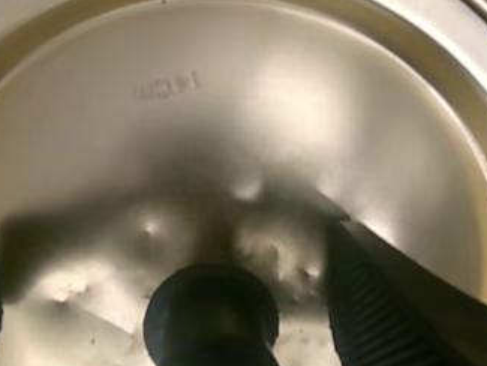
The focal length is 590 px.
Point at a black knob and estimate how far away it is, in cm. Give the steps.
Location: (210, 356)
Edges: (155, 363), (272, 352)
Size in pixels = √((272 - 155)² + (363 - 352)²) = 118 px
Real size ≈ 2.2 cm
Depth = focal length × real size / size in pixels = 590 × 2.2 / 118 = 11.0 cm
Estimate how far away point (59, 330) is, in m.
0.14
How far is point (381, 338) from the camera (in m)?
0.10
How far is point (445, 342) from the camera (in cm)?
7.5
